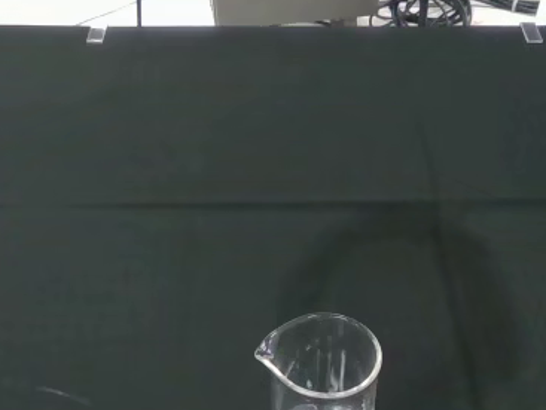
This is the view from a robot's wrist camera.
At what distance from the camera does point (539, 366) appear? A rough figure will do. ~66 centimeters
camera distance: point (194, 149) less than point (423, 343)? no
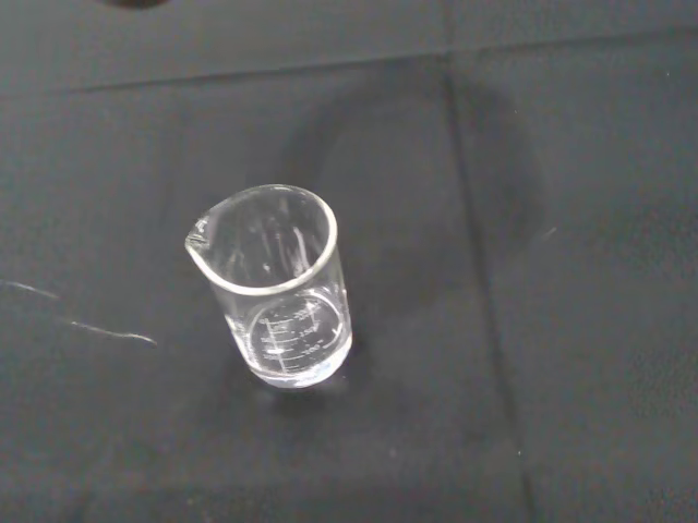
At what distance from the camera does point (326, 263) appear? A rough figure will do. ~32 centimeters
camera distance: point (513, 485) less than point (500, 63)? yes
